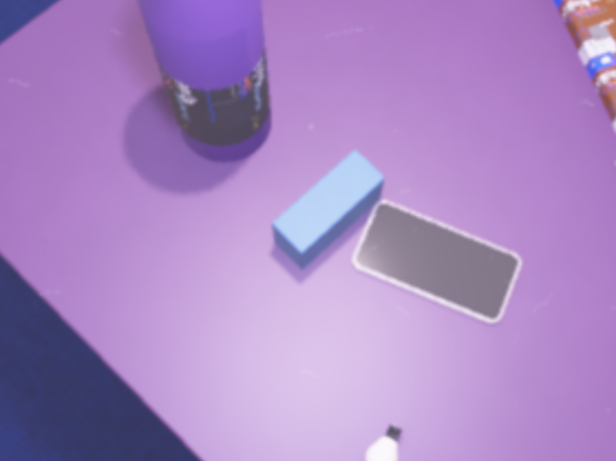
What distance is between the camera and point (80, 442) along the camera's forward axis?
1.704 m

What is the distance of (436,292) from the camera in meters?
0.880

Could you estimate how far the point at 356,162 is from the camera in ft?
2.836

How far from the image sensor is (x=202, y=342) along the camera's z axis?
2.874 feet

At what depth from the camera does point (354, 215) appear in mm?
882

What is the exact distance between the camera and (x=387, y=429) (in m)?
0.837
